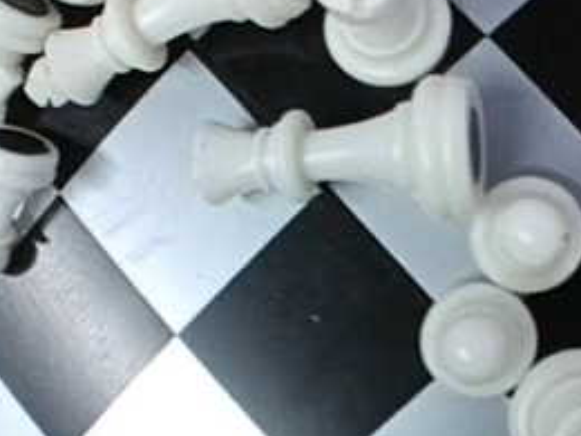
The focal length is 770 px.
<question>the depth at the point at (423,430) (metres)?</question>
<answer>0.107 metres, roughly.</answer>
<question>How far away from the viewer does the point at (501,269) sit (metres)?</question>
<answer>It's 0.100 metres away.</answer>
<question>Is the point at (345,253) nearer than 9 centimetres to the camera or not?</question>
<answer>no</answer>
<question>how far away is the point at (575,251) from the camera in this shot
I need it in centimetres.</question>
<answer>9.8 centimetres or so.</answer>
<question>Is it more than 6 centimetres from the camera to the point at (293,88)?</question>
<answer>yes</answer>
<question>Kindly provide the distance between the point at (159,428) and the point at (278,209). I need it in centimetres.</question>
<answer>roughly 4.0 centimetres</answer>
